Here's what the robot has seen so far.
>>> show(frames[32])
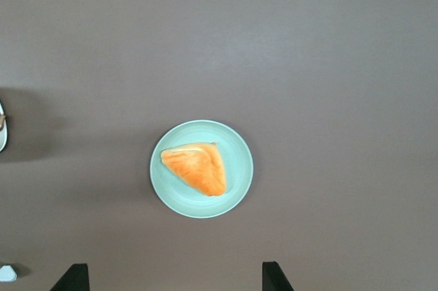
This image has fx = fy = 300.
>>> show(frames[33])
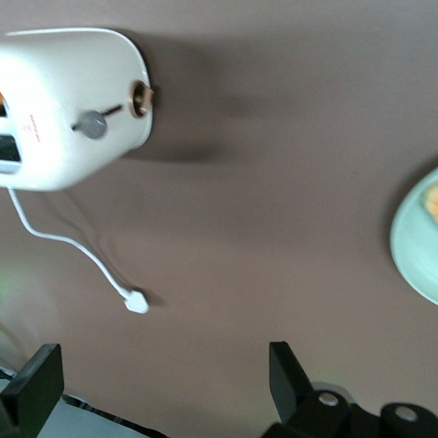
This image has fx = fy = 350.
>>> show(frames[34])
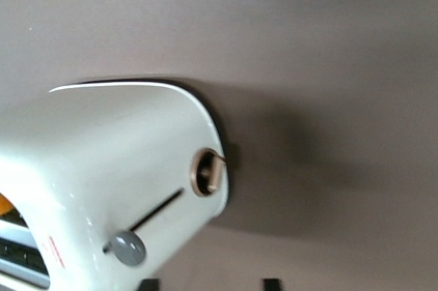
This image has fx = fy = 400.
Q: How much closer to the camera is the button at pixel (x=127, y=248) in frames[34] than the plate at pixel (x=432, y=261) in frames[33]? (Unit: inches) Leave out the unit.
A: 5.4
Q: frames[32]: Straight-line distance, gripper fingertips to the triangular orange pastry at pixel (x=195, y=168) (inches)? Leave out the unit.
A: 15.6
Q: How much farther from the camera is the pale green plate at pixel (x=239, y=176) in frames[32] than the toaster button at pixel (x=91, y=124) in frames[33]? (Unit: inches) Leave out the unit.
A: 11.9
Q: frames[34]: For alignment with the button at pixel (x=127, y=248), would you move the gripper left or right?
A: left
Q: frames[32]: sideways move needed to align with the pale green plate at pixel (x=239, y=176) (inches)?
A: right 3.7
